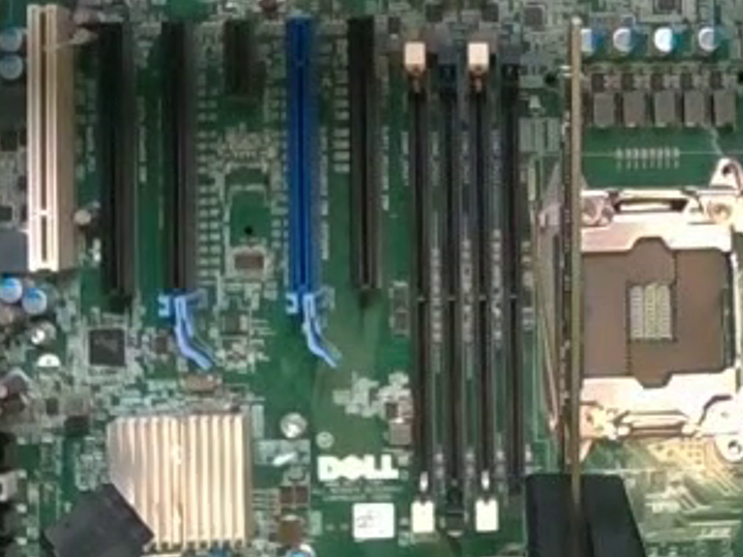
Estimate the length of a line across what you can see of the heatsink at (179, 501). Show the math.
Physical size ~ 4.5 cm
Endpoints: (176, 417), (182, 551)
Size in pixels = sqrt((182 - 176)**2 + (551 - 417)**2) = 134 px
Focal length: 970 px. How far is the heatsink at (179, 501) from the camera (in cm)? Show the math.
Distance from the camera = focal length * physical size / size in pixels = 970 * 4.5 / 134 = 32.6 cm
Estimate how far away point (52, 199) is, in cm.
30.9
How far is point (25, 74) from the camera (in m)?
0.32
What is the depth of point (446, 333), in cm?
32.4
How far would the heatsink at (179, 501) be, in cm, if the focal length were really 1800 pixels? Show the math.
Distance from the camera = focal length * physical size / size in pixels = 1800 * 4.5 / 134 = 60.4 cm
